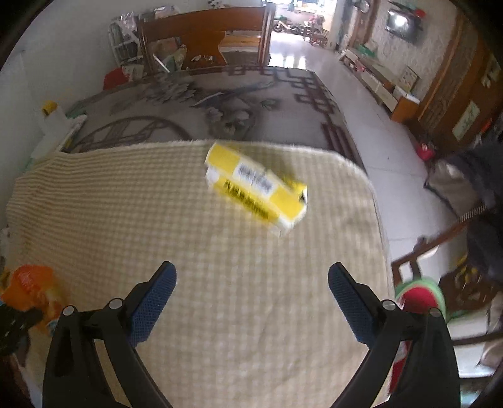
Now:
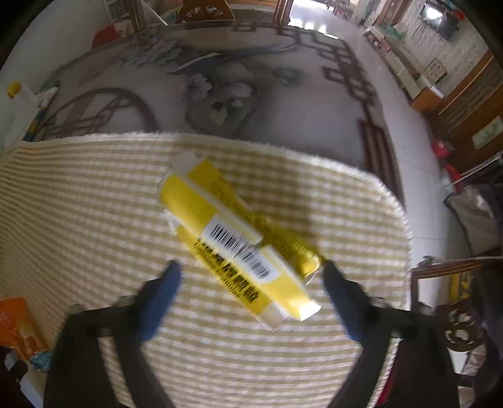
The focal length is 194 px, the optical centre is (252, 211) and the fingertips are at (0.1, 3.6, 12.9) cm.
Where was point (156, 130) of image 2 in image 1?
[191, 139]
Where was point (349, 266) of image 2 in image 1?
[327, 202]
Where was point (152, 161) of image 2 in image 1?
[191, 156]
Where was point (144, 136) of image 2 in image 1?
[182, 143]
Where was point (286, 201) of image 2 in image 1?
[278, 170]
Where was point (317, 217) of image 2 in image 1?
[298, 177]
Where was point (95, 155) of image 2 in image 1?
[143, 156]
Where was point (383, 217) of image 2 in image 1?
[346, 174]
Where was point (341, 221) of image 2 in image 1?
[315, 177]
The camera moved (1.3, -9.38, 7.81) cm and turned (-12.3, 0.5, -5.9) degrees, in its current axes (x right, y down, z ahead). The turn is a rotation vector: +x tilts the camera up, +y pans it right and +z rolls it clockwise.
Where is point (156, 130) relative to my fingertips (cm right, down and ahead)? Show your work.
In image 1: (191, 139)
Lens distortion: noticeable, but triangulation still works here
With the camera's turn undone = (191, 139) rotated by (12.3, -0.5, 5.9) degrees = (193, 79)
Disparity in y = 79 − 130 = -51 px
Pixels from centre = 79 − 211 = -132 px
Depth = (focal length × move down − pixels from centre × move ahead) ÷ disparity = (194 × (-9.38) − (-132) × 7.81) ÷ (-51) = (-1819.72 − (-1030.92)) ÷ (-51) = -788.8 ÷ (-51) = 15.5 cm
Right of the camera ≈ -9.0 cm
Down from the camera ≈ -7.6 cm
Offset = (right, down, depth) − fingertips = (-9.0, -7.6, 15.5) − (0.1, 3.6, 12.9) = (-9.1, -11.2, 2.6) cm
Between the fingers? no
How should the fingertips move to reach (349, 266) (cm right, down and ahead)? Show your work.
In image 1: (327, 202)
Lens distortion: noticeable, but triangulation still works here
With the camera's turn undone = (327, 202) rotated by (12.3, -0.5, 5.9) degrees = (330, 167)
Disparity in y = 167 − 266 = -99 px
Pixels from centre = 167 − 211 = -44 px
Depth = (focal length × move down − pixels from centre × move ahead) ÷ disparity = (194 × (-9.38) − (-44) × 7.81) ÷ (-99) = (-1819.72 − (-343.64)) ÷ (-99) = -1476.08 ÷ (-99) = 14.9 cm
Right of the camera ≈ 8.5 cm
Down from the camera ≈ 4.8 cm
Offset = (right, down, depth) − fingertips = (8.5, 4.8, 14.9) − (0.1, 3.6, 12.9) = (8.4, 1.2, 2.0) cm
Between the fingers? no
